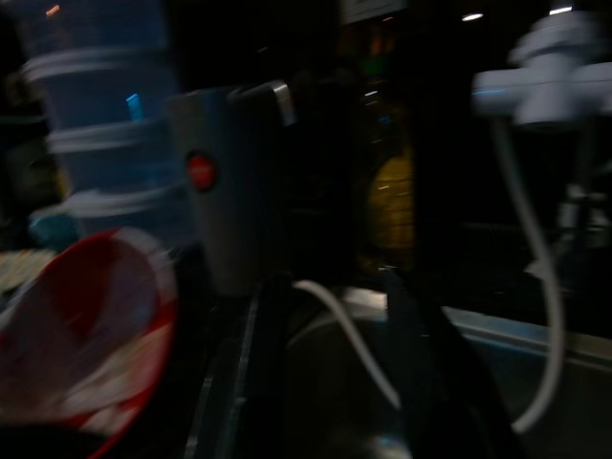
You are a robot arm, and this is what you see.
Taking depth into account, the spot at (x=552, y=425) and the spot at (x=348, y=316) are 22.1 cm apart.
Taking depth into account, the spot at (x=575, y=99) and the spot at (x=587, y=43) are 3.1 cm apart.
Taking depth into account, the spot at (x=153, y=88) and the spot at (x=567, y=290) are 57.9 cm apart.
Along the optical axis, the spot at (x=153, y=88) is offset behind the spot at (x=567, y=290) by 16.8 cm.
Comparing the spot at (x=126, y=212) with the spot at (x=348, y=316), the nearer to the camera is the spot at (x=348, y=316).
